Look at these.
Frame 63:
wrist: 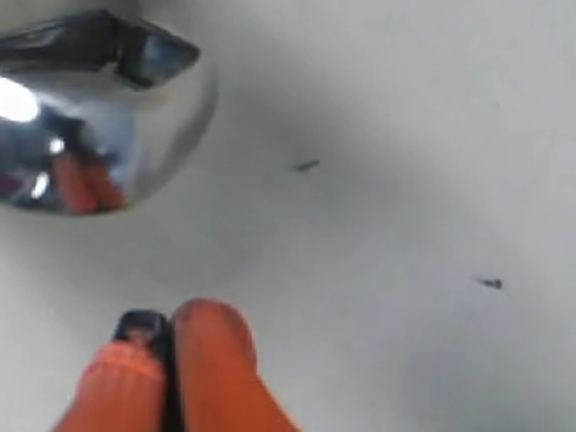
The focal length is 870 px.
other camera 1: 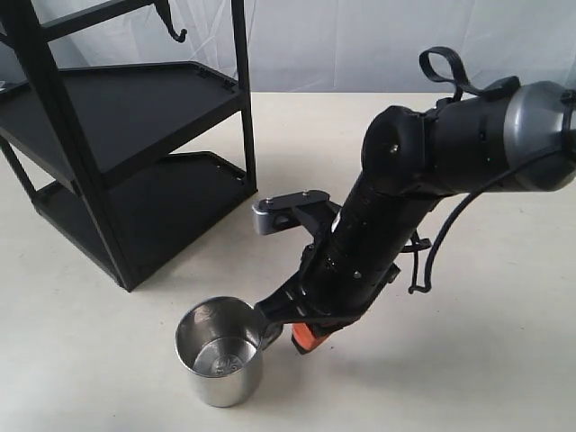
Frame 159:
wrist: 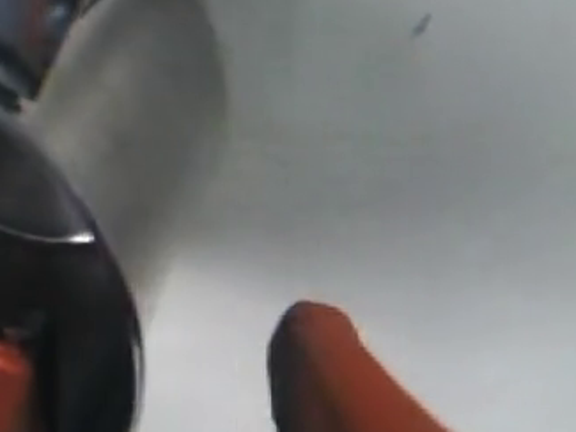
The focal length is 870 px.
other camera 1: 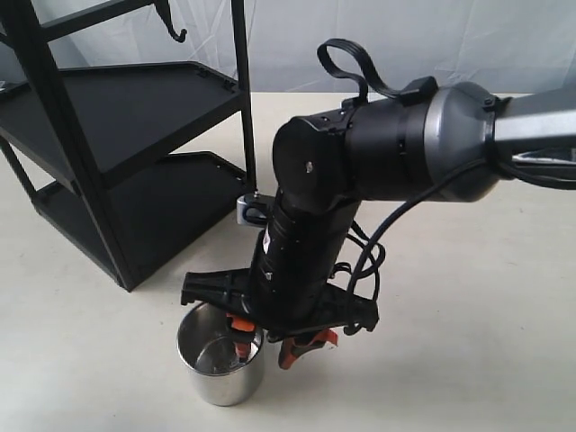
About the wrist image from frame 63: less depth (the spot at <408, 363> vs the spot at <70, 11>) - the spot at <70, 11>
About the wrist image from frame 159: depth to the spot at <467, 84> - 169 mm
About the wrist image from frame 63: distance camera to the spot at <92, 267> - 191 mm
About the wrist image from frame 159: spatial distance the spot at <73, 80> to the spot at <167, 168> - 29 mm
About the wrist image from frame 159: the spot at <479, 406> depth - 207 mm
